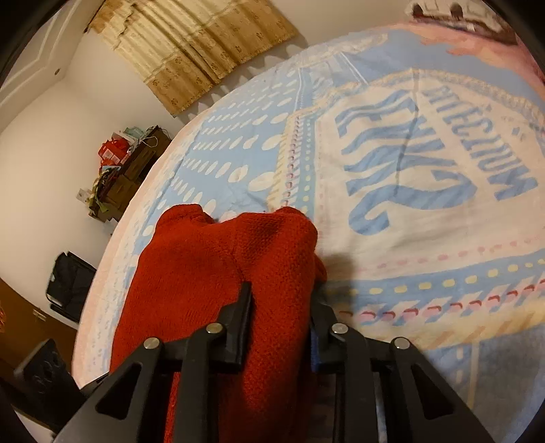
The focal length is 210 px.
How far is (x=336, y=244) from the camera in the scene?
12.8cm

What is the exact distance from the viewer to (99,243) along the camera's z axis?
66.57 inches

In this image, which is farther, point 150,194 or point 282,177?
point 150,194

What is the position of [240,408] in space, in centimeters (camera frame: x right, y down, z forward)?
(-1.5, 8.0, 7.0)

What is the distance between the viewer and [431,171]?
0.354ft

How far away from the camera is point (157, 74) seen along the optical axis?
1403mm

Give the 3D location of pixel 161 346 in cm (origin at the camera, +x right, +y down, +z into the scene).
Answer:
(-4.7, 4.7, 6.9)

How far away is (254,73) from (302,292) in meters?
2.087

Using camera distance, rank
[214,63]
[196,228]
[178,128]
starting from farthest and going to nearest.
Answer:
[178,128] → [214,63] → [196,228]

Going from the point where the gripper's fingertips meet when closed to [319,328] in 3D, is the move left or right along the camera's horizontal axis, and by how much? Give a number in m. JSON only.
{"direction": "right", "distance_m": 0.018}

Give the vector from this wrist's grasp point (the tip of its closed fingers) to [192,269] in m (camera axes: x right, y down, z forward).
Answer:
(-0.063, -0.010, 0.021)

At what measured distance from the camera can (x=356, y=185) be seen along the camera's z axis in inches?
5.58

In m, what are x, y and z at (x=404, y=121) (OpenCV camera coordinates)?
(0.120, -0.103, 0.143)

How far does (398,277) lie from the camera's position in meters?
0.095

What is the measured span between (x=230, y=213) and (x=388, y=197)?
0.153 metres

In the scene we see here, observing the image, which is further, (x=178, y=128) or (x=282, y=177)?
(x=178, y=128)

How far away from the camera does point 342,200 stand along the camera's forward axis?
0.143 meters

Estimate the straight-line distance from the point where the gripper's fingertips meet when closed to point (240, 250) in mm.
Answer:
34

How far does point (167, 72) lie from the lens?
1.402 metres

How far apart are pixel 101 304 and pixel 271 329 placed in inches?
23.24

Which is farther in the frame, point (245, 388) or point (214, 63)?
point (214, 63)

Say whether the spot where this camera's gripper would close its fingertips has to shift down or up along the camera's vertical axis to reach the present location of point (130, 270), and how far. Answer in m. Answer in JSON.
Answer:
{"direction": "down", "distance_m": 0.035}

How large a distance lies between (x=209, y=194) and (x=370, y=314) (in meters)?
0.249

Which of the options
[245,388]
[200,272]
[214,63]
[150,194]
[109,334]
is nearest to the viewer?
[245,388]

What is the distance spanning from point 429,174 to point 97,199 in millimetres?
2165

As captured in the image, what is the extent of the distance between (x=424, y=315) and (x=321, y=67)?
496 mm

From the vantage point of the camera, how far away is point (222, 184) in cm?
26.6
